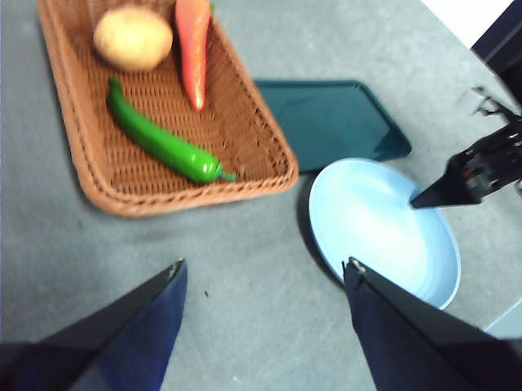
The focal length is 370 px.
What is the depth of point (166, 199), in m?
0.285
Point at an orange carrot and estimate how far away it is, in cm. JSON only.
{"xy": [192, 12], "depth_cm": 42.5}
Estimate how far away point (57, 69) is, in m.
0.316
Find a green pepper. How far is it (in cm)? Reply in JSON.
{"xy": [180, 155], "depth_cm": 34.5}
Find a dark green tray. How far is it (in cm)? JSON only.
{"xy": [332, 121], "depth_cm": 53.6}
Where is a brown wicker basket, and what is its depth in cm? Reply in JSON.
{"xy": [122, 179], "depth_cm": 33.9}
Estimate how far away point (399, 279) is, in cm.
42.0
